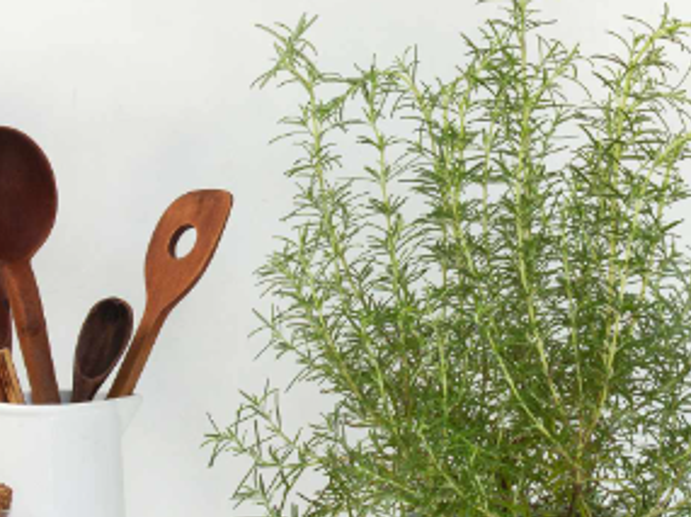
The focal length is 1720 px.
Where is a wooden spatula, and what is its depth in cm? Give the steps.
Pixel: (173, 273)
Edges: (115, 396), (209, 190)
Span in pixels = sqrt((209 - 115)^2 + (396 - 190)^2) = 226 px
Real span: about 18.0 cm
Distance from the camera = focal length * real span / span in pixels = 1720 * 18.0 / 226 = 137.0 cm
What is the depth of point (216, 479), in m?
1.49
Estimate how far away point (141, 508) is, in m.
1.50
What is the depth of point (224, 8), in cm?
148.1
